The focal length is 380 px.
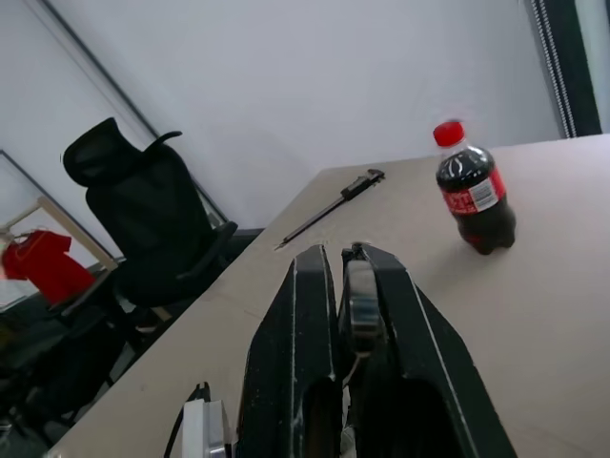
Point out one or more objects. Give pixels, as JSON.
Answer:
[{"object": "black chair", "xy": [152, 229]}]

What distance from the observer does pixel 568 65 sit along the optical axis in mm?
607

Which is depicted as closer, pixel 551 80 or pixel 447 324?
pixel 447 324

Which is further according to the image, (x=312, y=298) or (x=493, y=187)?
(x=493, y=187)

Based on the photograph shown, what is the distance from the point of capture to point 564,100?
0.647m

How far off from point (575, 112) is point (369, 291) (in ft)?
2.516

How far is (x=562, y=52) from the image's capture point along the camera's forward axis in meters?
0.601

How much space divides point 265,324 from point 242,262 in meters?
0.691

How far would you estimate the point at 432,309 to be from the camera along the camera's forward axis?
0.231ft

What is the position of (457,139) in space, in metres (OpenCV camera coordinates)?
(0.149, -0.084, 0.356)

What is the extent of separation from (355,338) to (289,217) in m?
0.729

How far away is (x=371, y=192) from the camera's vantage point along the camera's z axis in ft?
2.222

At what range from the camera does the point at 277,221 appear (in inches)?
31.91

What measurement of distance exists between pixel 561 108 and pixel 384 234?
42.2 cm

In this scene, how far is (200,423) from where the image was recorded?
24.7 cm

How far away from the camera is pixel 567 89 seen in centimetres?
62.9

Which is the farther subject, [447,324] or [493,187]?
[493,187]

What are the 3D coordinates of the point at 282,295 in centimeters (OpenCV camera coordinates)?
(-0.4, 1.4, 7.6)
